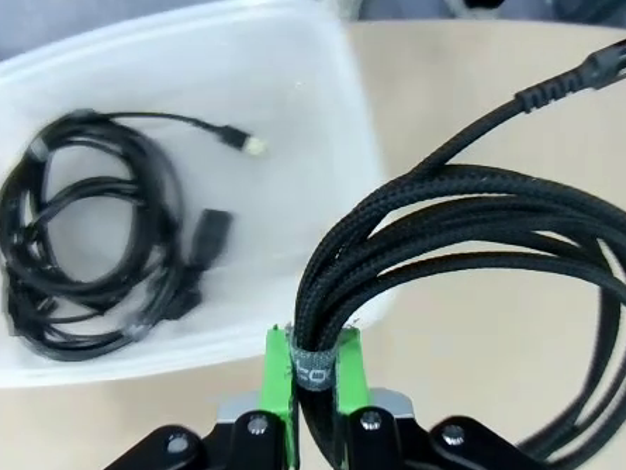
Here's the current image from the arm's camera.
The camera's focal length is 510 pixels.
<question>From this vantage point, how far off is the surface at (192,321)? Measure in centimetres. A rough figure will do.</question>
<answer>38 centimetres.</answer>
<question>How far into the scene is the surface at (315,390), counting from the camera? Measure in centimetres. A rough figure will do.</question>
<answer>14 centimetres.</answer>
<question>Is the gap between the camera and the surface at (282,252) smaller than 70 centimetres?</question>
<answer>Yes.</answer>
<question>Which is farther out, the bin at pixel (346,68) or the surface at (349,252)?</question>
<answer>The bin at pixel (346,68).</answer>
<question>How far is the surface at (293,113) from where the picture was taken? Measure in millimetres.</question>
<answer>387 millimetres.</answer>
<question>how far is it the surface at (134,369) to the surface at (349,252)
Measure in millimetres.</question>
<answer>217 millimetres.</answer>
